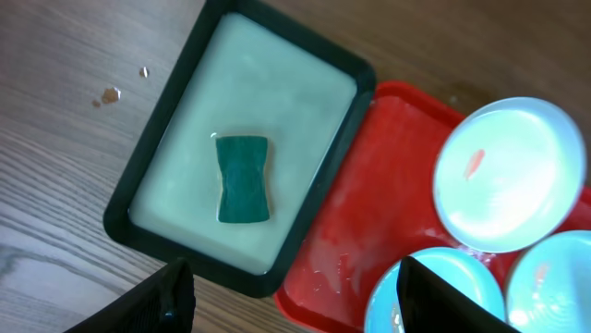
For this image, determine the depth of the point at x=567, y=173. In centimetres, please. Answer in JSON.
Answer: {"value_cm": 35.7}
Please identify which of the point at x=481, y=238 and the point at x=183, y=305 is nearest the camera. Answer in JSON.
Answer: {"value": "point at x=183, y=305"}
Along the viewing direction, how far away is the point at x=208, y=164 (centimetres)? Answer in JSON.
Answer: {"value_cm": 32.6}
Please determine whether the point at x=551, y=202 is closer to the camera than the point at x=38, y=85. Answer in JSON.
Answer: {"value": false}
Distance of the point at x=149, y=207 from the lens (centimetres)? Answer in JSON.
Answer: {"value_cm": 31.8}
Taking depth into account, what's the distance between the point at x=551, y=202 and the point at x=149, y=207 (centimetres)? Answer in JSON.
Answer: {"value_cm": 47.4}
